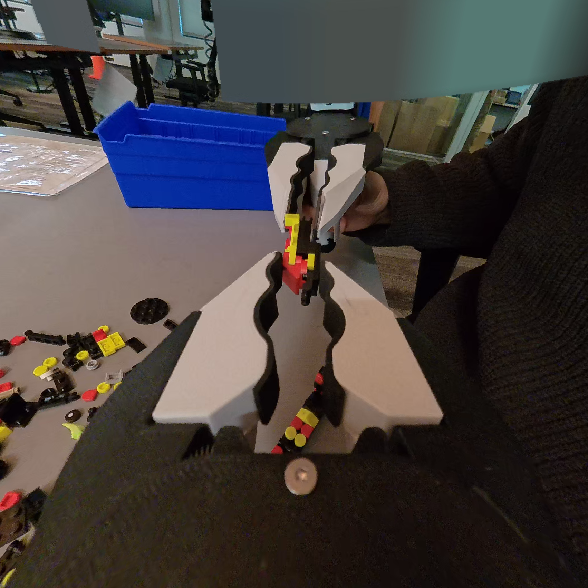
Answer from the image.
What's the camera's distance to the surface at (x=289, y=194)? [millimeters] Depth: 164 millimeters.
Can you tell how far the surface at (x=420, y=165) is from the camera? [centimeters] Roughly 31 centimeters from the viewpoint.
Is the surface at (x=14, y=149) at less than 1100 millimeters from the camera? yes
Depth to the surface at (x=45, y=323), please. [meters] About 0.25 meters.
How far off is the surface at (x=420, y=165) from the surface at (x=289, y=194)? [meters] Close to 0.23 meters.
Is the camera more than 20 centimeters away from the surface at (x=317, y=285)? no
